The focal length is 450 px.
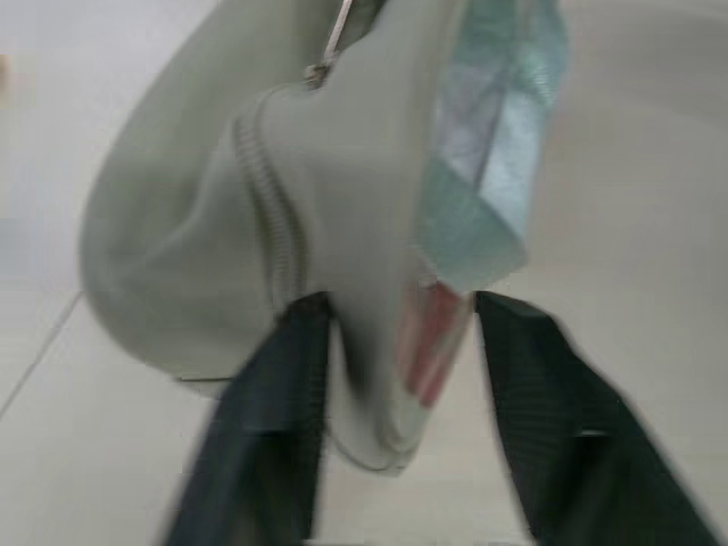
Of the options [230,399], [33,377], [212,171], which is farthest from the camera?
[33,377]

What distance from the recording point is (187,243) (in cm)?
10.3

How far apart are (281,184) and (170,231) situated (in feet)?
0.108

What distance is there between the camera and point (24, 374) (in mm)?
244

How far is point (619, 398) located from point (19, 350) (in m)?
0.296

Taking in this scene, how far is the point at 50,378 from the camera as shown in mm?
234

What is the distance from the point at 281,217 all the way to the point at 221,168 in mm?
17

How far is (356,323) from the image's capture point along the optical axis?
96 millimetres

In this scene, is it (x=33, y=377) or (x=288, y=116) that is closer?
(x=288, y=116)

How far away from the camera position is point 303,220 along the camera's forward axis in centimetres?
9.5

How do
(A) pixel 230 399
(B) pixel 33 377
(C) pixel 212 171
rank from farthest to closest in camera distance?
(B) pixel 33 377 > (C) pixel 212 171 > (A) pixel 230 399

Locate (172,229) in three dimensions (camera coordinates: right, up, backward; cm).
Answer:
(-4.6, 1.1, -10.7)

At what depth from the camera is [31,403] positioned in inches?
9.03

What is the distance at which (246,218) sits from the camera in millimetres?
98

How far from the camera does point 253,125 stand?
0.096 metres

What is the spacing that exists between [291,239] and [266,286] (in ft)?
0.048

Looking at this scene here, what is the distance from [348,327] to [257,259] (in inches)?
1.03

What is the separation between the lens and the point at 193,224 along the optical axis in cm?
10.1

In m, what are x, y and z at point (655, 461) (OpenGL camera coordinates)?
(0.041, -0.026, -0.062)

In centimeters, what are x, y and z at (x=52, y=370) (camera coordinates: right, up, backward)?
(-16.5, -5.1, -23.6)

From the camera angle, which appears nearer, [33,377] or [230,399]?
[230,399]

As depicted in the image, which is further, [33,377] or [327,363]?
[33,377]
